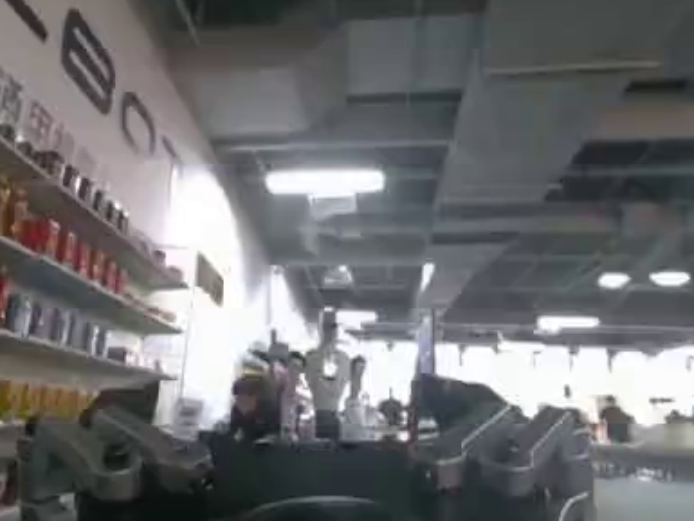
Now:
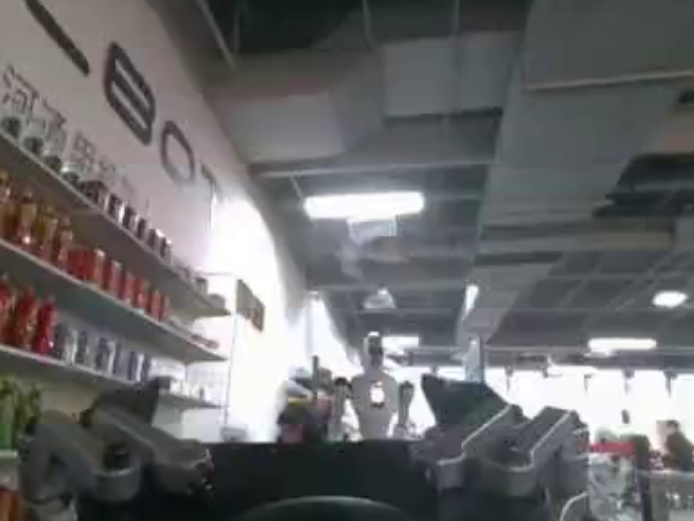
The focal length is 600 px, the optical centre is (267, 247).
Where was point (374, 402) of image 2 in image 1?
[326, 376]
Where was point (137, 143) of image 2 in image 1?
[96, 113]
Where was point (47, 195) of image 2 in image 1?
[0, 165]
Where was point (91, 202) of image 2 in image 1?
[46, 173]
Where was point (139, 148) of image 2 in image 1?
[98, 119]
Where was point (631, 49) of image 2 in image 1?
[585, 38]
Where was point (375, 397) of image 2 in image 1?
[328, 370]
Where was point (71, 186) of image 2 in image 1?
[25, 157]
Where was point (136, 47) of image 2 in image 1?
[95, 15]
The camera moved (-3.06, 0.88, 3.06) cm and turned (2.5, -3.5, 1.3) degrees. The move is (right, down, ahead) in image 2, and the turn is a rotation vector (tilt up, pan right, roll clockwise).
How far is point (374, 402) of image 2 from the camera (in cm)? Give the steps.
In image 1: (326, 376)
Lens distortion: small
Without the rotation = (326, 376) rotated by (-2.5, 3.5, -1.3) degrees = (367, 403)
Shift in x = 367 - 374 = -7 px, too small to triangulate
Depth ≈ 353.6 cm
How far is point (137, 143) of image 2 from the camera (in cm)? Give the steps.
In image 1: (96, 113)
Lens distortion: small
Without the rotation = (96, 113) rotated by (-2.5, 3.5, -1.3) degrees = (134, 145)
Shift in x = 134 - 137 = -3 px, too small to triangulate
Depth ≈ 365.2 cm
